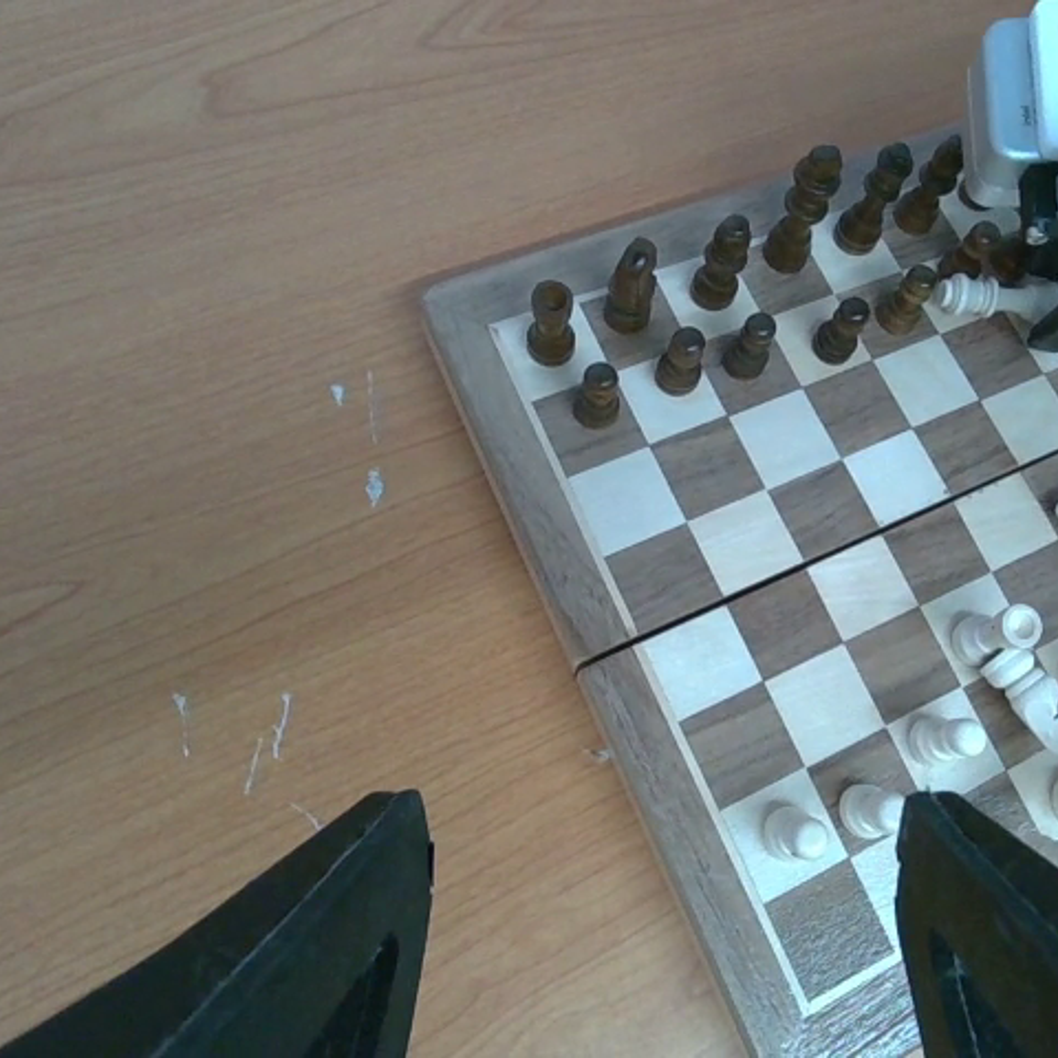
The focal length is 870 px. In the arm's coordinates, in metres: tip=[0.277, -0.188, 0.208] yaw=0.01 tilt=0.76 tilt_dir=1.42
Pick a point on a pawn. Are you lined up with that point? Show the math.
Pawn: at (900, 307)
Where the gripper would land if it went straight down: (575, 826)
Error right in the image ≈ 0.110 m
Error up in the image ≈ 0.178 m
Image right, in the arm's axes = (cos(yaw), sin(yaw)) = (cos(0.01), sin(0.01)) = (1.000, 0.010)
Image up, in the arm's axes = (-sin(yaw), cos(yaw)) = (-0.010, 1.000)
Move = error right × image right + error up × image up = 0.110 × (1.000, 0.010) + 0.178 × (-0.010, 1.000) = (0.108, 0.179) m
New position = tip + move = (0.277, -0.188) + (0.108, 0.179) = (0.385, -0.009) m
Distance to move = √(0.108² + 0.179²) = 0.209 m
Lined up (within 0.02 m)? 0.209 ≥ 0.02, so no
